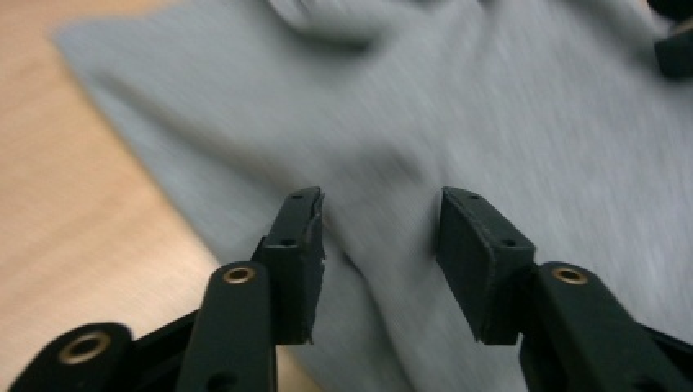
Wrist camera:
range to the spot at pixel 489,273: 7.3 cm
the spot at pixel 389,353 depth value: 9.3 cm
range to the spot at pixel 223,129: 13.7 cm
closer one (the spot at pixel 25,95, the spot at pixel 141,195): the spot at pixel 141,195
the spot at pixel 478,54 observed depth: 16.8 cm
